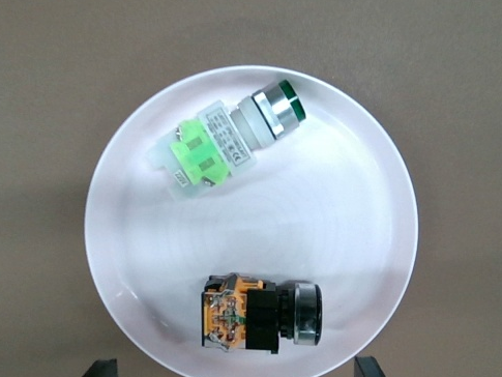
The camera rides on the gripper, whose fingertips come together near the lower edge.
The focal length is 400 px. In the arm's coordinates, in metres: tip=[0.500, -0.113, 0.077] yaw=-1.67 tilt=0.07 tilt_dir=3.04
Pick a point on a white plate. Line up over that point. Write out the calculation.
White plate: pixel (323, 211)
Where the gripper would land: (241, 308)
Gap right in the picture ≈ 0.048 m
Gap up in the picture ≈ 0.049 m
Picture right, in the arm's axes = (cos(yaw), sin(yaw)) = (cos(-1.67), sin(-1.67)) = (-0.099, -0.995)
Picture up, in the arm's axes = (-sin(yaw), cos(yaw)) = (0.995, -0.099)
Move = gap right × picture right + gap up × picture up = 0.048 × (-0.099, -0.995) + 0.049 × (0.995, -0.099) = (0.044, -0.053) m
Target = tip + move = (0.500, -0.113) + (0.044, -0.053) = (0.544, -0.166) m
Distance to move = √(0.044² + (-0.053)²) = 0.069 m
Already lined up (within 0.02 m)? 0.069 ≥ 0.02, so no
